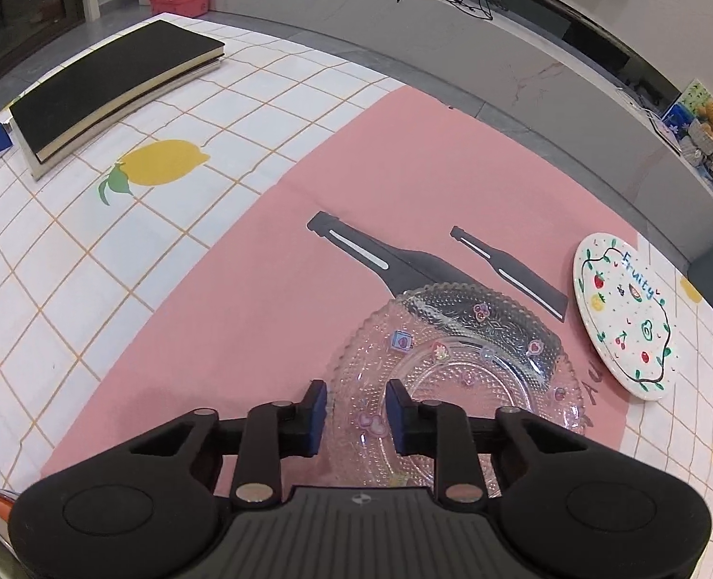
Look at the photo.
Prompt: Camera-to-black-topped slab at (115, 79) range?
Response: 22.5 cm from the camera.

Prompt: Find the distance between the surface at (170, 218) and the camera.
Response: Approximately 19.5 cm.

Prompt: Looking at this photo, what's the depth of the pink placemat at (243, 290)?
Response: It's roughly 18.3 cm from the lens.

